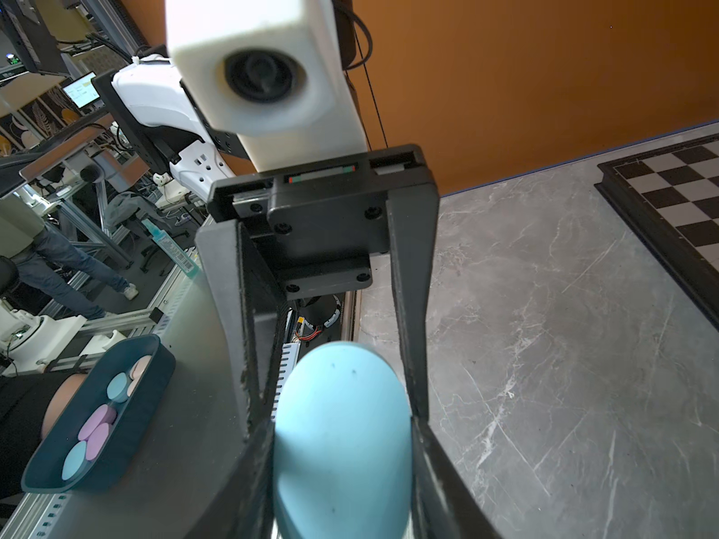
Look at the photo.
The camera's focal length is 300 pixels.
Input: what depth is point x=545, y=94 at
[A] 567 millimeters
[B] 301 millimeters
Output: A
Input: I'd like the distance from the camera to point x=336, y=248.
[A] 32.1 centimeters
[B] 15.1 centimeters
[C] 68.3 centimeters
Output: B
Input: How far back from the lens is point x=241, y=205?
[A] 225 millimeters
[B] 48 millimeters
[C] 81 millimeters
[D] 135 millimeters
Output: D
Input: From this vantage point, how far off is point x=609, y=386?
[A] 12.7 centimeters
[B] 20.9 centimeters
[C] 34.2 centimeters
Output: C
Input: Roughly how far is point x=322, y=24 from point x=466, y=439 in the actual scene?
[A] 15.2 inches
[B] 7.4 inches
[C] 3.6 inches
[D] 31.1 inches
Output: A
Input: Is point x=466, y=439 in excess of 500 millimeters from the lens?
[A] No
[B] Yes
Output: A
